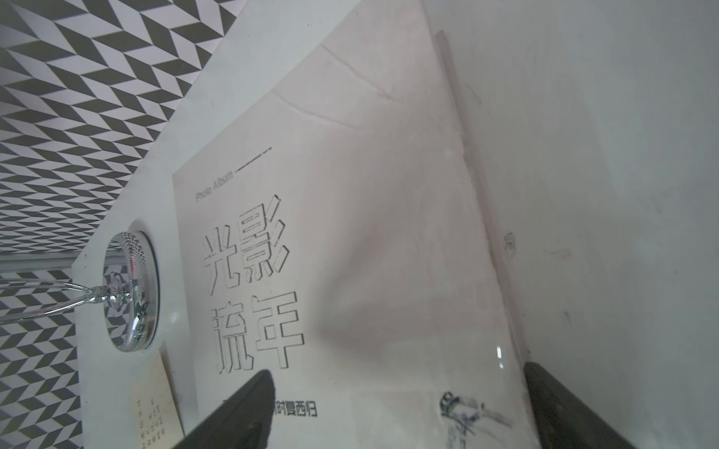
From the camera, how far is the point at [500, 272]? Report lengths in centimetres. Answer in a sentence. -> The point at [500, 272] lies at roughly 10.2 centimetres from the camera.
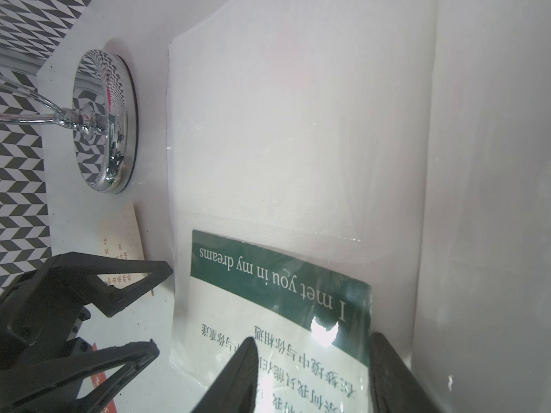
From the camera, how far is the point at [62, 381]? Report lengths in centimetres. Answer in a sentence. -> The point at [62, 381] lies at roughly 14.3 centimetres from the camera.
